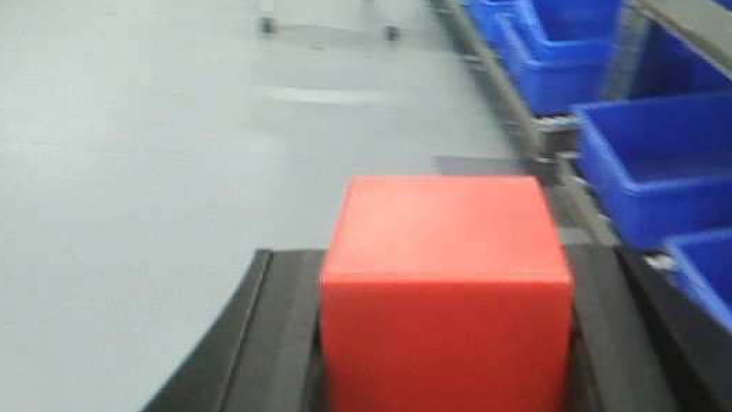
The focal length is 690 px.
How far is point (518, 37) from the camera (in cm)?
192.5
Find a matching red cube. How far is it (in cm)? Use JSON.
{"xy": [446, 283], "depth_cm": 8.9}
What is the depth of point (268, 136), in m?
1.939
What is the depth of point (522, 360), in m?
0.094
